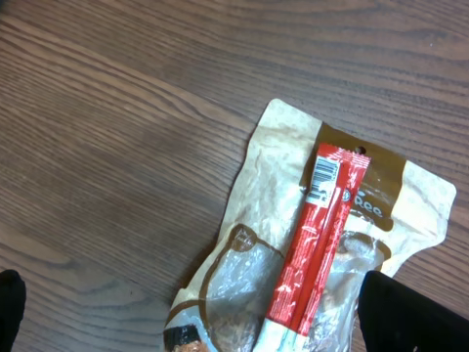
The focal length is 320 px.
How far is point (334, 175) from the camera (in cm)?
21.3
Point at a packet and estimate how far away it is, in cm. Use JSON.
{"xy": [396, 225], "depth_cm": 22.1}
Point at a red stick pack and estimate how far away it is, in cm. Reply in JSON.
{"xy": [341, 165], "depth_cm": 21.4}
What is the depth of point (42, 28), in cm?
26.6
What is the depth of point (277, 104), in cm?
25.2
